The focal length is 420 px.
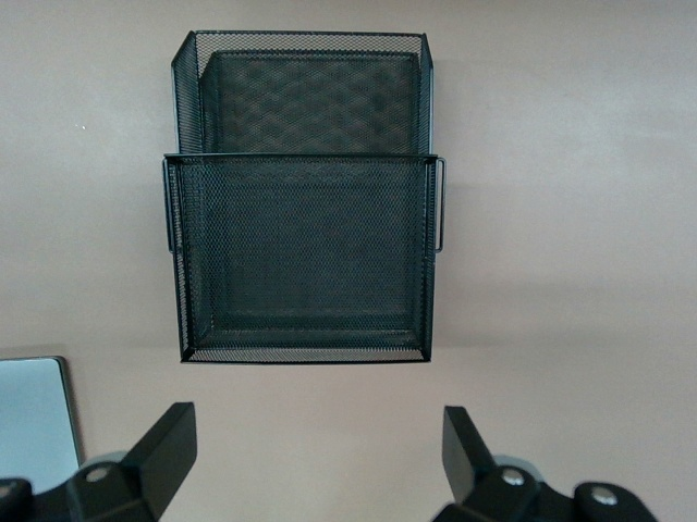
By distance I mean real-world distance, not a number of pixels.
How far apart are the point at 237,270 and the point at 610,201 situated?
1.609 feet

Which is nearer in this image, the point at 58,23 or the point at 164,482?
the point at 164,482

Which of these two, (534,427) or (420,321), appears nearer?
(420,321)

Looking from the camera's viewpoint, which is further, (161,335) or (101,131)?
(161,335)

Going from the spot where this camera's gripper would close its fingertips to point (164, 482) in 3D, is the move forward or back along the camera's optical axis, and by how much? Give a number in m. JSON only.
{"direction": "back", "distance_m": 0.039}

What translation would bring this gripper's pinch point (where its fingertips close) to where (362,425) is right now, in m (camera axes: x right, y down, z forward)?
(0.026, 0.169, 0.426)

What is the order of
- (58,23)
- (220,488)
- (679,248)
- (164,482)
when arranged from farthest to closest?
(220,488)
(679,248)
(58,23)
(164,482)

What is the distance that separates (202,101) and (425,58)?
0.800 feet

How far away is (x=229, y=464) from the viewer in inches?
23.51

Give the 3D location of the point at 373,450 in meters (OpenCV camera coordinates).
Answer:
(0.031, 0.268, 0.596)

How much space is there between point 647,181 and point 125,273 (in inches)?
27.07

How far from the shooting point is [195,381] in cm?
57.5

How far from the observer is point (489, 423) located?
0.592 metres

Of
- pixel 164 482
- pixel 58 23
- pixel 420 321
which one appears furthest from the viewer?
pixel 58 23

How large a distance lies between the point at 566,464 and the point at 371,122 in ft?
1.820

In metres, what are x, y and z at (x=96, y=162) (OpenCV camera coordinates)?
(-0.319, -0.126, 0.523)

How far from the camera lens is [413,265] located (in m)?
0.494

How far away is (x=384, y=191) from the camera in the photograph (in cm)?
53.2

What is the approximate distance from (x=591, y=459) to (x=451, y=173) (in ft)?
1.514

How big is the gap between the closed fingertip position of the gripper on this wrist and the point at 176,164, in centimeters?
31.1

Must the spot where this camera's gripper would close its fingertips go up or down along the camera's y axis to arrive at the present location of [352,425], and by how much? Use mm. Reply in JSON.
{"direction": "down", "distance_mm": 169}

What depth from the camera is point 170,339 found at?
564mm

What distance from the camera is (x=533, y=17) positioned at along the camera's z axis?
50.3 cm

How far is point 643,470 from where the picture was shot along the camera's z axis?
608mm

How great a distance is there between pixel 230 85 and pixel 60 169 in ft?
0.786

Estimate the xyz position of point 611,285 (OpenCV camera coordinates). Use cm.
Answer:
(34.9, 3.1, 56.1)

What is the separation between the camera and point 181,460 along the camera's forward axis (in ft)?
0.452
